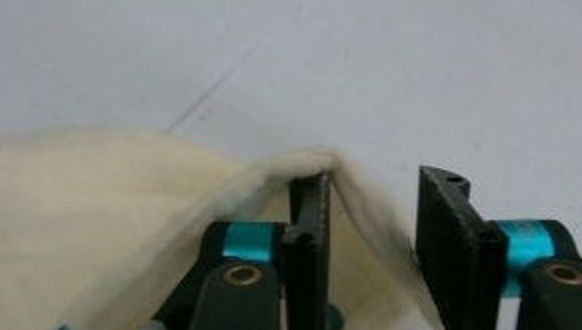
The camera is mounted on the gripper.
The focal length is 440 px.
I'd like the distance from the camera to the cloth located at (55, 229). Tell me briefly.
Somewhere near 11.3 cm.

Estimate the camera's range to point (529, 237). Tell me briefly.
Approximately 7.5 cm.

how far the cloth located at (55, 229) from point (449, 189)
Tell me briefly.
Best guess: 9.6 cm.

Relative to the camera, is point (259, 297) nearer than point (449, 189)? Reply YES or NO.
YES

